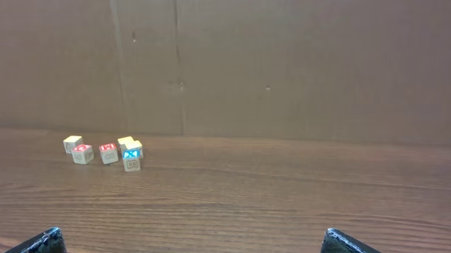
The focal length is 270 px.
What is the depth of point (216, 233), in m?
0.353
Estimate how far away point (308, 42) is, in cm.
52.0
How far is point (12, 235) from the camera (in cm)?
36.7
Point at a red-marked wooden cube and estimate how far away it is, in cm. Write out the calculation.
Pixel: (82, 152)
Edge pixels: (72, 157), (92, 152)
Size in pixels = √((92 - 72)² + (157 - 152)²) = 21 px
Physical size ≈ 4.0 cm
Distance = focal length · physical size / size in pixels = 270 · 4.0 / 21 = 51.4 cm
